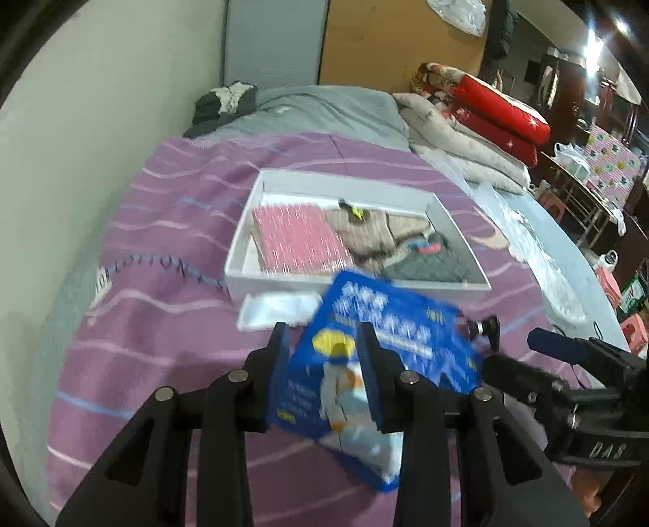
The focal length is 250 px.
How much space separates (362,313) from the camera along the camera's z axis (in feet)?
0.541

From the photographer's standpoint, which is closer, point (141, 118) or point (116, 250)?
point (116, 250)

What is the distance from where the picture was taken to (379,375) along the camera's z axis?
81 millimetres

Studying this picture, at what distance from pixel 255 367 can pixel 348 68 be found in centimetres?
117.0

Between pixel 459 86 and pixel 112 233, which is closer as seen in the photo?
pixel 112 233

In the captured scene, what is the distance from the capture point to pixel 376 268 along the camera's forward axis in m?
0.226

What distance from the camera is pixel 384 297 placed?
17.1 cm

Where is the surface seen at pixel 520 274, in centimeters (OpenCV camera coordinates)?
(28.9, 1.1, 27.9)

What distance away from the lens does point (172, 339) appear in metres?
0.156

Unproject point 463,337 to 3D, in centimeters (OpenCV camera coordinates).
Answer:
(10.8, 5.3, 16.3)

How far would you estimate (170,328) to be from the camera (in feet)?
0.529

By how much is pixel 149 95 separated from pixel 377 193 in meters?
0.572

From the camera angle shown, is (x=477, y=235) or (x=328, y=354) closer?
(x=328, y=354)

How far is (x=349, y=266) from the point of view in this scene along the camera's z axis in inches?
8.79

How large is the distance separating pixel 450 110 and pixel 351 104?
0.339 metres

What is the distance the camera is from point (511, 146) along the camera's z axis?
62.3 centimetres

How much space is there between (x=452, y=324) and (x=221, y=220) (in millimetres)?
245

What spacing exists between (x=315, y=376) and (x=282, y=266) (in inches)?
3.75

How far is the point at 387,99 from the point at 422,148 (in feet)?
0.866

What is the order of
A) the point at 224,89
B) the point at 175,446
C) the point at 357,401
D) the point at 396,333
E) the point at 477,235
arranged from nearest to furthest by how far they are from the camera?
the point at 175,446 < the point at 357,401 < the point at 396,333 < the point at 477,235 < the point at 224,89

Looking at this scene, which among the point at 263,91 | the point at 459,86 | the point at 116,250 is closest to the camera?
the point at 116,250

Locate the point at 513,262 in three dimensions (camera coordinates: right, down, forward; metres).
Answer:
(0.290, -0.007, 0.298)

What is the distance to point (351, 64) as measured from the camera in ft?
2.652
